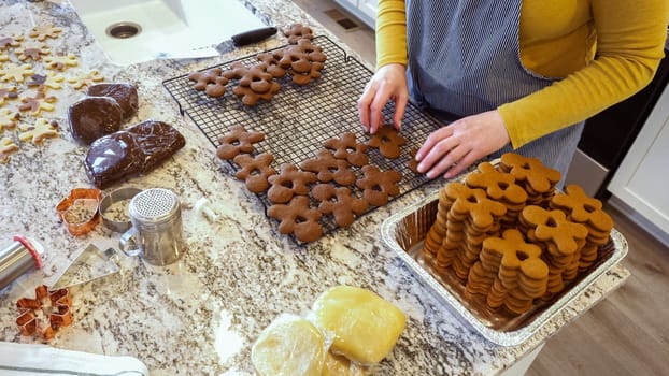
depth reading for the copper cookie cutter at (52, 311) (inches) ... 40.1
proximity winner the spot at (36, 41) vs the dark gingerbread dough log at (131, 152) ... dark gingerbread dough log at (131, 152)
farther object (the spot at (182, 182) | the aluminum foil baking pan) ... spot at (182, 182)
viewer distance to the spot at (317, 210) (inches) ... 46.4
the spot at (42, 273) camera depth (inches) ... 42.4
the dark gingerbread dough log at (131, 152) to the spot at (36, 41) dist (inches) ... 20.6
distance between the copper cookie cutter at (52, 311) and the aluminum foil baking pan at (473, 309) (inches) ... 24.0
